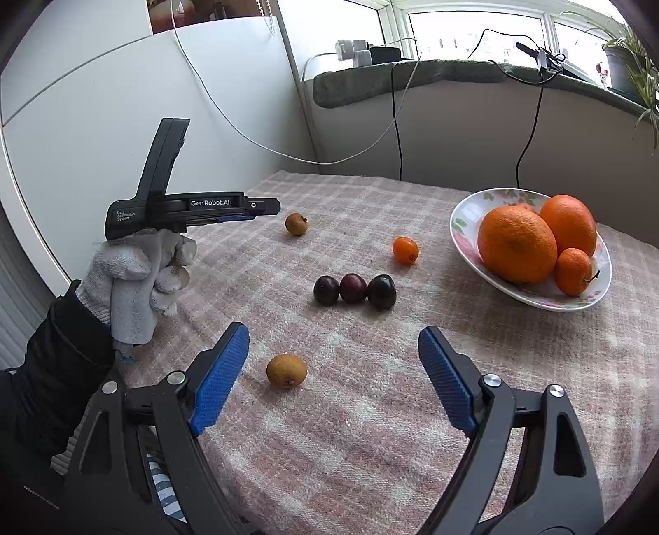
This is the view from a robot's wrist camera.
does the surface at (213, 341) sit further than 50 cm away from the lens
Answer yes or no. no
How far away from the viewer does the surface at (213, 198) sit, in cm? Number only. 18.8
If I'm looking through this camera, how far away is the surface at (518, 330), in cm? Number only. 15.0
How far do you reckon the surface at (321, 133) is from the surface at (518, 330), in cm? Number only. 58.0
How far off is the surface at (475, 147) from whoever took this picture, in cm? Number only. 36.7
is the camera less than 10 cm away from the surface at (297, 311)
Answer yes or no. no
